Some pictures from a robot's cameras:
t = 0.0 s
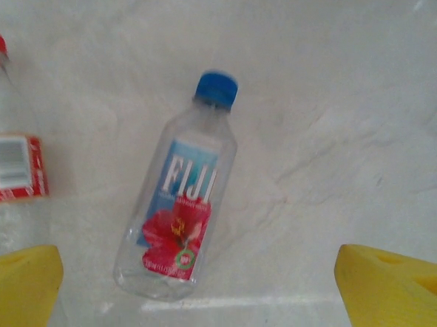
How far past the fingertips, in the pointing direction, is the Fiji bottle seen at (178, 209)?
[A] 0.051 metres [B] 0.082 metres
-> [B]
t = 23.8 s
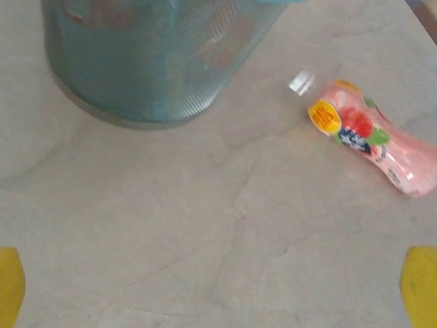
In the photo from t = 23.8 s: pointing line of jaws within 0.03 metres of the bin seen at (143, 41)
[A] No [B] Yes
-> [A]
